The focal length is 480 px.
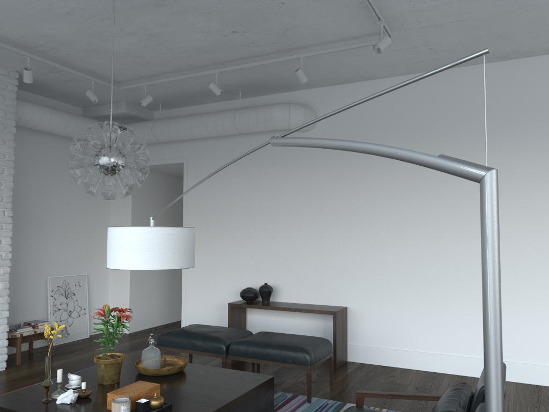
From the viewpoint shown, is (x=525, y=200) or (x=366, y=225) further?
(x=366, y=225)

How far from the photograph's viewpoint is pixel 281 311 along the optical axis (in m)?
5.84

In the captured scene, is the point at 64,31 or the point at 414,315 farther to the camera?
the point at 414,315

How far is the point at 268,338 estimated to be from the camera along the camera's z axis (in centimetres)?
441

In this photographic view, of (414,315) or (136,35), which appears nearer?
(136,35)

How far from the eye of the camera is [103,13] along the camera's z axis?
12.7 feet

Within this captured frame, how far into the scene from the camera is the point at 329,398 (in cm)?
417

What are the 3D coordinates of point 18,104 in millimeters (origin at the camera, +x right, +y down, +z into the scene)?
(-2887, -1140, 5361)

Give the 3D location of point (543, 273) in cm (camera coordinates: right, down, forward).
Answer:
(261, 66, 462)

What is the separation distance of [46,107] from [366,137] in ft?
12.6

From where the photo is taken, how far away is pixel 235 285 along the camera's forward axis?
6.15 m

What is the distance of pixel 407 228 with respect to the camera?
17.1 ft

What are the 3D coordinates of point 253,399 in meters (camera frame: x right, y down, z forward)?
(-0.14, 1.30, 3.20)

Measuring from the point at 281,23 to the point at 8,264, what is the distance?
3.77 metres

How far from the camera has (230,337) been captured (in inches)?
181

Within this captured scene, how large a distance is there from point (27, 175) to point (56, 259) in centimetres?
116

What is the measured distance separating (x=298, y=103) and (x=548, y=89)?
106 inches

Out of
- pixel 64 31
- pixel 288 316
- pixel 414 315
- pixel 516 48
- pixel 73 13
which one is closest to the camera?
pixel 73 13

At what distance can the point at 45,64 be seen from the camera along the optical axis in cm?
503

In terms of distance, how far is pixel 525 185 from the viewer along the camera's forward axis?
4.73 metres

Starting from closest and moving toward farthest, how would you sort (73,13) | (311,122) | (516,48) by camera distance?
(311,122)
(73,13)
(516,48)

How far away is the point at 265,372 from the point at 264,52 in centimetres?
326

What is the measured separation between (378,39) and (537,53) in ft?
5.65
